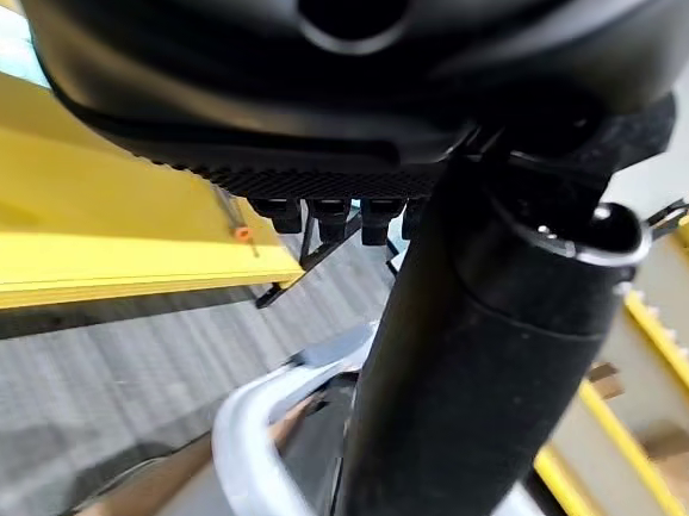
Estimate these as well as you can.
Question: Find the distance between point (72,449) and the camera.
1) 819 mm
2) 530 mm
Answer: 2

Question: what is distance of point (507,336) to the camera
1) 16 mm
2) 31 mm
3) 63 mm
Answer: 3

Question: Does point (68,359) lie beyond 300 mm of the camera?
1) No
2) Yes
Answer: 2

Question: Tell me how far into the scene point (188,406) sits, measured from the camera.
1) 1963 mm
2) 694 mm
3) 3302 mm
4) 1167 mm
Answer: 2

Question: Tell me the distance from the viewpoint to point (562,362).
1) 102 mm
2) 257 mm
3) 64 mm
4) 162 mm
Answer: 3

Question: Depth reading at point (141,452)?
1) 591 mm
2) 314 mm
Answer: 1

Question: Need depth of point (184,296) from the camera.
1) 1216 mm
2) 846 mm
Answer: 2

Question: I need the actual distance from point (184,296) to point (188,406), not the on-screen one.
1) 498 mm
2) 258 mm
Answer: 2

